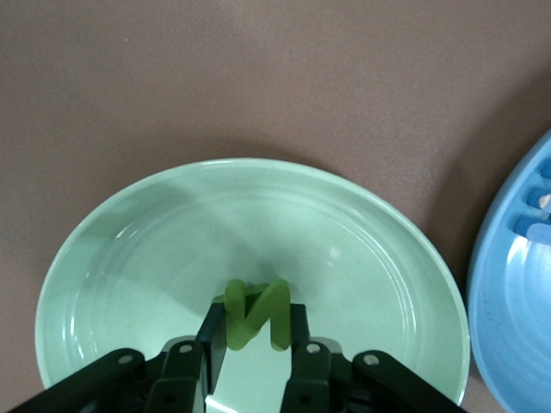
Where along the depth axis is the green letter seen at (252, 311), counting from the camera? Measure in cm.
approximately 14.2 cm
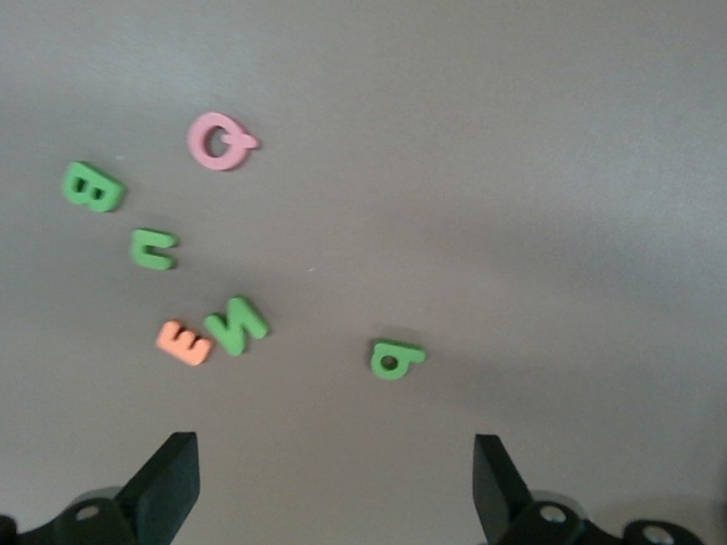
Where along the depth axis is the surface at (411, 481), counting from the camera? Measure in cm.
approximately 33.7 cm
